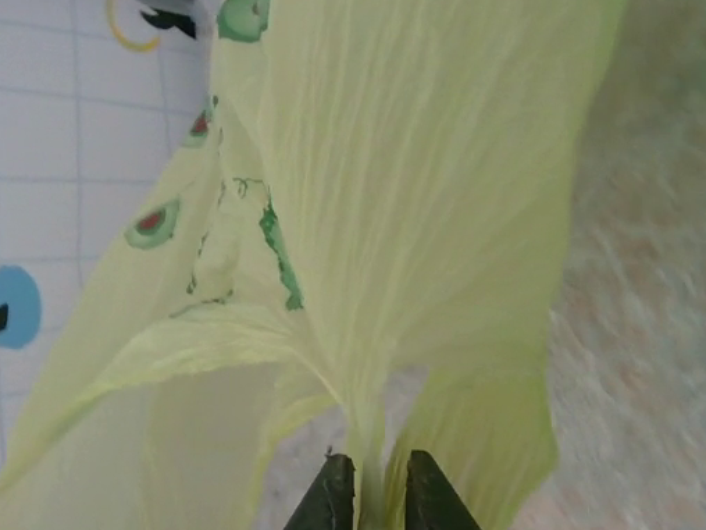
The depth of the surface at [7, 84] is 0.572 meters.
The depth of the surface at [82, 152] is 0.604 meters.
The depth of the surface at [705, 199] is 0.180 meters.
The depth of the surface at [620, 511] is 0.208 meters.
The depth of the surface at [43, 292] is 0.571 meters.
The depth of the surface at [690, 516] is 0.186 meters.
